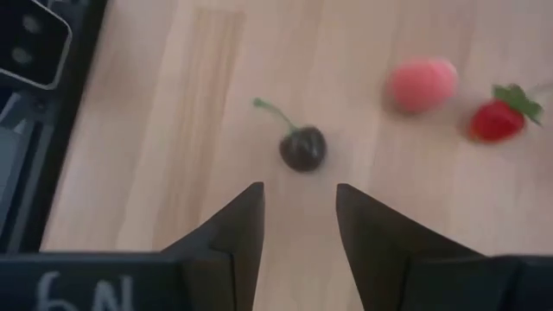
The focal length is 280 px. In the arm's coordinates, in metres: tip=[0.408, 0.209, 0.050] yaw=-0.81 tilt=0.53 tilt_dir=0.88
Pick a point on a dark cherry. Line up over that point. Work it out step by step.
Dark cherry: pixel (302, 147)
Going straight down, the gripper lands at: (301, 202)
Gap right in the picture ~ 0.001 m
Gap up in the picture ~ 0.028 m
Picture right, in the arm's axes = (cos(yaw), sin(yaw)) = (cos(-0.81), sin(-0.81)) = (0.689, -0.724)
Picture up, in the arm's axes = (-sin(yaw), cos(yaw)) = (0.724, 0.689)
Move = gap right * picture right + gap up * picture up = 0.001 * (0.689, -0.724) + 0.028 * (0.724, 0.689) = (0.021, 0.019) m
Goal = tip + move = (0.408, 0.209) + (0.021, 0.019) = (0.429, 0.228) m
Distance to move = sqrt(0.021**2 + 0.019**2) = 0.028 m
Lined up already (within 0.02 m)? 0.028 >= 0.02, so no
